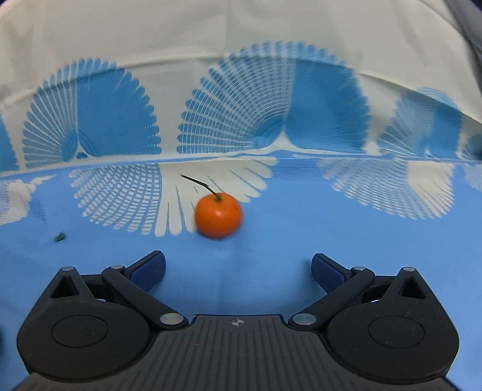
Question: What's the grasp width for the orange?
Answer: Looks like 3.8 cm.

Question: Compute the depth of the stem in camera coordinates.
Answer: Depth: 17.6 cm.

